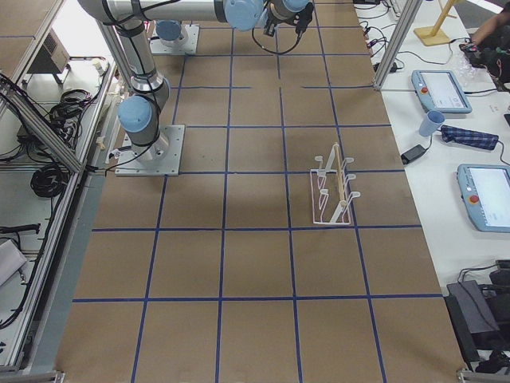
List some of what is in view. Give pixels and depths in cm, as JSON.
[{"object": "wooden stand", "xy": [434, 34], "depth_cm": 170.1}, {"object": "black laptop bag", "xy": [476, 327], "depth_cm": 89.4}, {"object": "aluminium frame post", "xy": [390, 61], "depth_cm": 126.3}, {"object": "black power adapter", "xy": [418, 151], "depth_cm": 130.2}, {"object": "blue plaid folded umbrella", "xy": [465, 136], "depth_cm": 131.0}, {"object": "coiled black cables", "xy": [49, 180], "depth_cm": 199.4}]
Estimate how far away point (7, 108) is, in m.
1.408
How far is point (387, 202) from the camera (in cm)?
111.2
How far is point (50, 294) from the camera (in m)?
1.729
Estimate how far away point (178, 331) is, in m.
0.904
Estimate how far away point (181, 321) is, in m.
0.916
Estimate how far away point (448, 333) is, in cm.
88.9
